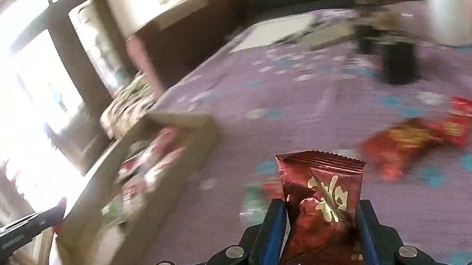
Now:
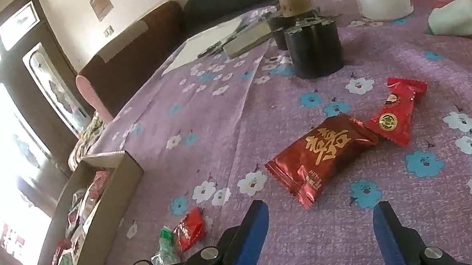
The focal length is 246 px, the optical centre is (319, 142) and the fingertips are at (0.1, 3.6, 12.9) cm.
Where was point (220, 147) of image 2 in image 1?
[308, 124]
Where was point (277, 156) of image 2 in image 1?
[366, 139]
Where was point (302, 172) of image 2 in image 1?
[386, 154]
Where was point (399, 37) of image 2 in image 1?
[463, 64]
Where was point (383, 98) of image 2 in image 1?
[449, 111]
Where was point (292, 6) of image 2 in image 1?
[386, 23]
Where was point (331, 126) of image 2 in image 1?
[412, 124]
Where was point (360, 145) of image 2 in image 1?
[434, 142]
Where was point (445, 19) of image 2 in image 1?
out of view
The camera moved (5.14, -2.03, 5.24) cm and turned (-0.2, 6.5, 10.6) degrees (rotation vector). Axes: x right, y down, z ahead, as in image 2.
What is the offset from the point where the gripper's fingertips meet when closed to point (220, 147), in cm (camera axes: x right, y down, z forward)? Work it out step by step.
In image 1: (308, 124)
Lens distortion: too large to triangulate
Estimated depth ≈ 23.1 cm
Right of the camera ≈ -9.9 cm
Down from the camera ≈ 0.5 cm
From the fingertips = (right, down, depth) - fingertips = (-9.9, 0.5, 23.1) - (0.1, 3.6, 12.9) = (-10.0, -3.1, 10.2) cm
Would closing now pinch that exact spot? no
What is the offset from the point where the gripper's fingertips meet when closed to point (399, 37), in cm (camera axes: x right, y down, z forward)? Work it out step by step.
In image 1: (463, 64)
Lens distortion: too large to triangulate
Estimated depth ≈ 24.9 cm
Right of the camera ≈ 9.1 cm
Down from the camera ≈ -11.8 cm
From the fingertips = (right, down, depth) - fingertips = (9.1, -11.8, 24.9) - (0.1, 3.6, 12.9) = (9.0, -15.4, 12.0) cm
Would closing now pinch that exact spot? no
